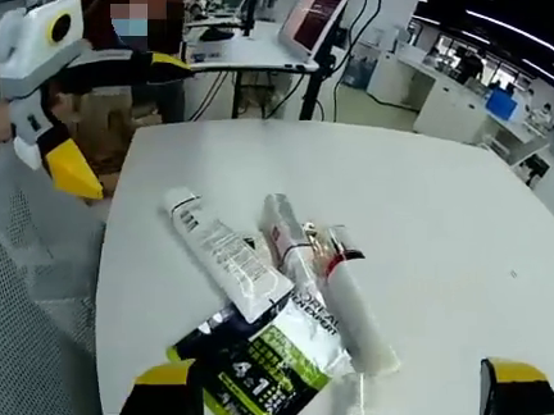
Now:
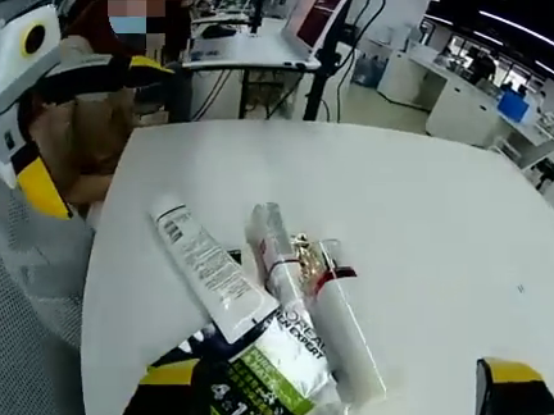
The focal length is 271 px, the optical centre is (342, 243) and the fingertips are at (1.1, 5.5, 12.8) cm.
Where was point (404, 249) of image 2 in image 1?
[404, 237]
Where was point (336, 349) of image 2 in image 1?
[349, 324]
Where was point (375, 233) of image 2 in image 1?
[376, 223]
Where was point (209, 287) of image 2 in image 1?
[228, 270]
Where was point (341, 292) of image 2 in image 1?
[350, 273]
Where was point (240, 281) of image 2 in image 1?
[256, 264]
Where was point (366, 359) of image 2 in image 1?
[377, 333]
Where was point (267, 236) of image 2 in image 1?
[279, 223]
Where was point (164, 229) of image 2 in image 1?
[180, 219]
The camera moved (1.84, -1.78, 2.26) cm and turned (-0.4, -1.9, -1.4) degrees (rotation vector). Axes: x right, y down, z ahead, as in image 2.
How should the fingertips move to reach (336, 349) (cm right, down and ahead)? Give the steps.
In image 1: (349, 324)
Lens distortion: too large to triangulate
Depth by eye ≈ 23.1 cm
Right of the camera ≈ -0.5 cm
Down from the camera ≈ 9.6 cm
From the fingertips = (right, down, depth) − fingertips = (-0.5, 9.6, 23.1) − (1.1, 5.5, 12.8) = (-1.6, 4.1, 10.3) cm
If I closed now, would that point be between the fingertips? no
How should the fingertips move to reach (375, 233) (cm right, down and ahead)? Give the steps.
In image 1: (376, 223)
Lens distortion: small
Corrected for the turn = (376, 223) rotated by (0.4, 1.9, 1.4) degrees = (386, 222)
Parallax in x = 386 − 375 = 11 px
Pixels from centre = 386 − 342 = 44 px
Depth = (focal length × move right − pixels from centre × move ahead) ÷ parallax = (271 × 1.84 − 44 × 2.26) ÷ 11 = (498.64 − 99.44) ÷ 11 = 399.2 ÷ 11 = 36.3 cm
Right of the camera = (x − centre x) × depth ÷ focal length = (375 − 342) × 36.3 ÷ 271 = 4.4 cm
Down from the camera = (y − centre y) × depth ÷ focal length = (233 − 243) × 36.3 ÷ 271 = -1.3 cm
From the fingertips = (right, down, depth) − fingertips = (4.4, -1.3, 36.3) − (1.1, 5.5, 12.8) = (3.3, -6.8, 23.5) cm
If I closed now, would that point be between the fingertips? no
